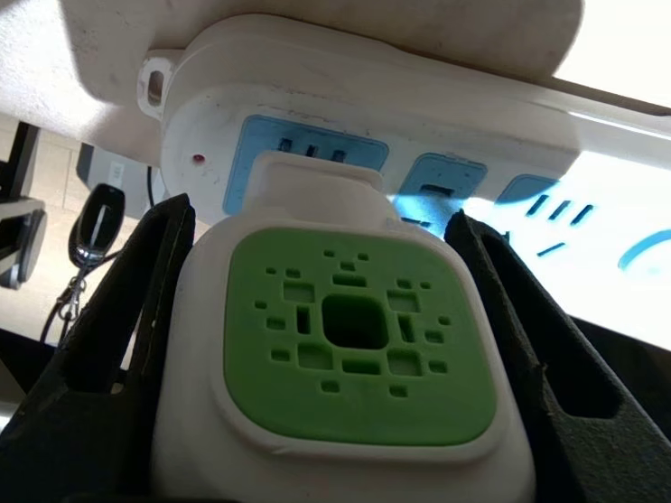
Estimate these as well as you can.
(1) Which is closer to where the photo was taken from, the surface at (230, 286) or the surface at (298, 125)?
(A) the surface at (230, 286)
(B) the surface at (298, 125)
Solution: A
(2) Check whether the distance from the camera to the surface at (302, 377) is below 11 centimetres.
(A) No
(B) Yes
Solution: B
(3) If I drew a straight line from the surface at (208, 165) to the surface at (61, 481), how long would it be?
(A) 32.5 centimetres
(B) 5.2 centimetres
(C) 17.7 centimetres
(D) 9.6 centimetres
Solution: D
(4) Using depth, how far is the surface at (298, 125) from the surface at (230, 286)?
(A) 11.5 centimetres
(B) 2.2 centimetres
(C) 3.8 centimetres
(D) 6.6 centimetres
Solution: D
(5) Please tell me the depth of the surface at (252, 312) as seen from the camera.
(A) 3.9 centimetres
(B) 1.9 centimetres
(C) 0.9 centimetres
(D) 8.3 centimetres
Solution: D
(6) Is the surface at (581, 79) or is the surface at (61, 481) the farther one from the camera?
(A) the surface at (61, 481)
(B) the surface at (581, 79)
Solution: B
